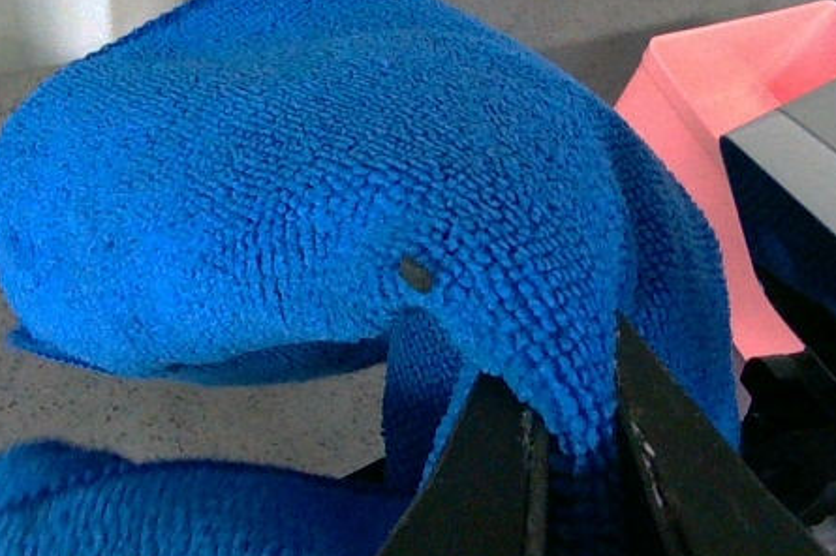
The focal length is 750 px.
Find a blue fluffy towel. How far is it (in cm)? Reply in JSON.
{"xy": [314, 175], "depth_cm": 9.2}
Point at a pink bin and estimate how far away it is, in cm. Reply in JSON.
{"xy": [669, 111], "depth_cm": 50.8}
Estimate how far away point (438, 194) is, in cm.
8.4
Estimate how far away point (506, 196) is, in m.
0.09
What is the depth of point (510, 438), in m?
0.07
